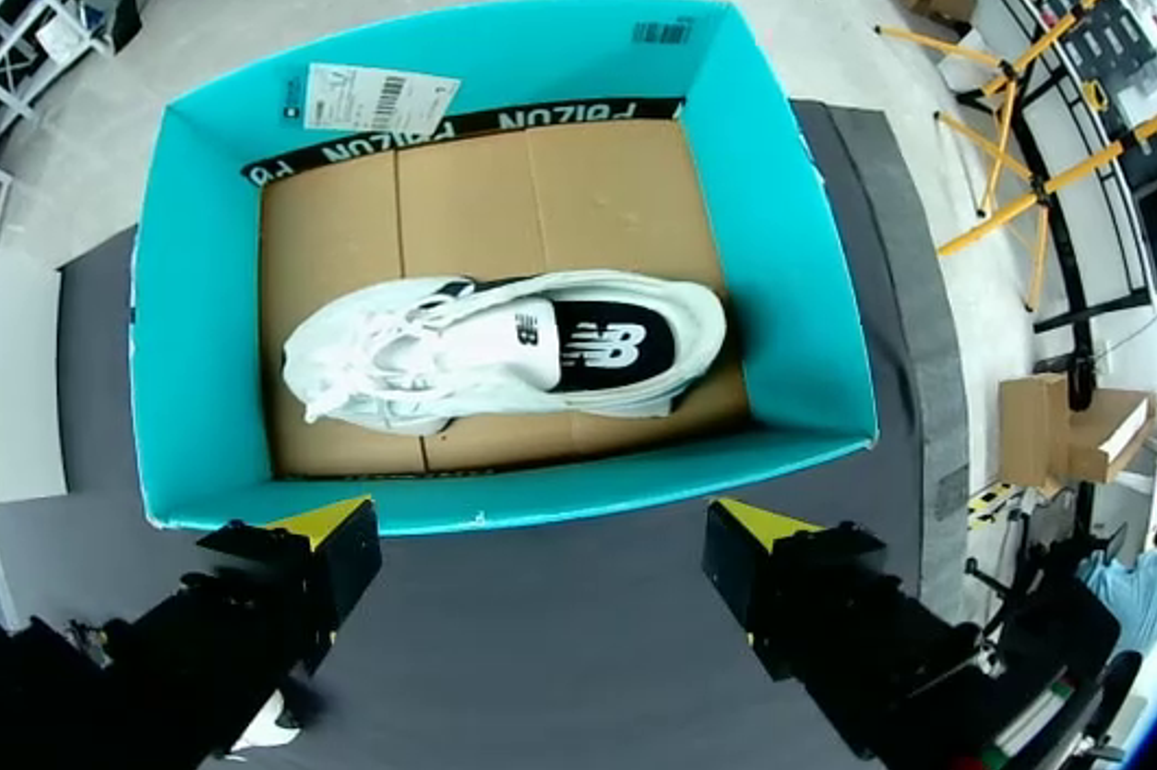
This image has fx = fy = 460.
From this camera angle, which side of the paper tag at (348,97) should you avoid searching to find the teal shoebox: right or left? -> left
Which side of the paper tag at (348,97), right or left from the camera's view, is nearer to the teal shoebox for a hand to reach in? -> right
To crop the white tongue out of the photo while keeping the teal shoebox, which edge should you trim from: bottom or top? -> bottom
